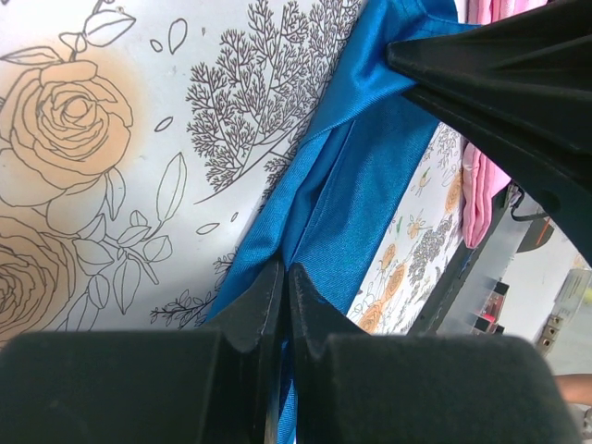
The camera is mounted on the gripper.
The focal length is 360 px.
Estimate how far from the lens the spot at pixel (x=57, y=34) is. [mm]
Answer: 72 millimetres
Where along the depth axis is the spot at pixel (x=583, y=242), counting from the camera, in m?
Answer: 0.121 metres
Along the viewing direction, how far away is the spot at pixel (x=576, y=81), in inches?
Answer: 4.4 inches
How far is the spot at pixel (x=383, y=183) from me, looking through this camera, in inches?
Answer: 7.0 inches
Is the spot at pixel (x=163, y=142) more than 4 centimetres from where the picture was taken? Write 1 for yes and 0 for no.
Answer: 1
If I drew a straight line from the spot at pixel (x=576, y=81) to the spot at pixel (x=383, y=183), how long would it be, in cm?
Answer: 8.2 centimetres
